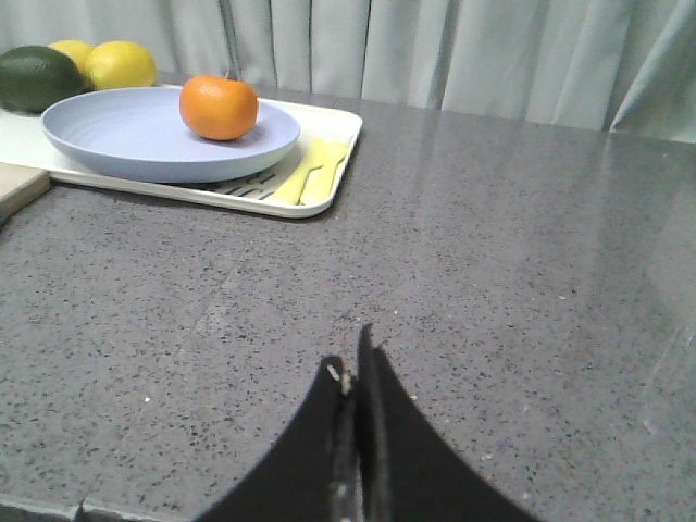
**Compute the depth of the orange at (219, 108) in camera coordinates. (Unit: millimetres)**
493 mm

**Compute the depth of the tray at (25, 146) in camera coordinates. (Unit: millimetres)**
495 mm

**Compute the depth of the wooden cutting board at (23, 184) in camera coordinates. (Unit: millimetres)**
405 mm

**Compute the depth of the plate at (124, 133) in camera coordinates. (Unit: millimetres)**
543 mm

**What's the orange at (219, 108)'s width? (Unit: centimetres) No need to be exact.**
7 cm

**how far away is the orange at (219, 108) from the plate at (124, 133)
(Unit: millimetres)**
119 mm

